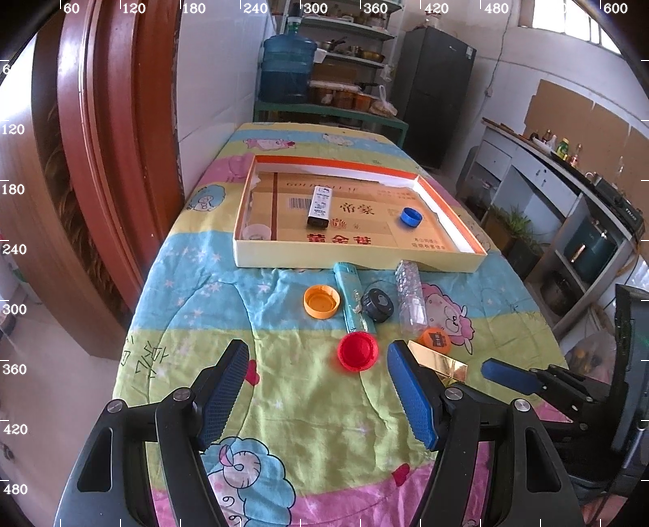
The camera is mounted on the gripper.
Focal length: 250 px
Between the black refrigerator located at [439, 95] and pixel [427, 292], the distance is 239.4 cm.
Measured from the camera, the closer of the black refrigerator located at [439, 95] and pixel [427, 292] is pixel [427, 292].
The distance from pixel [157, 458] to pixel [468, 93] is 294.1 cm.
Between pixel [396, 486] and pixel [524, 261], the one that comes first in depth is pixel [396, 486].
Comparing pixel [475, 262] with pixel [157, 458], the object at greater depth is pixel [475, 262].
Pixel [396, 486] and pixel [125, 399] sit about 20.3 cm from each other.
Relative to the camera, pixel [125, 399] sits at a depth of 12.6 cm.
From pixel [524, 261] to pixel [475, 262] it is 117.8 cm.
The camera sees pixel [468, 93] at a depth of 164.2 cm.
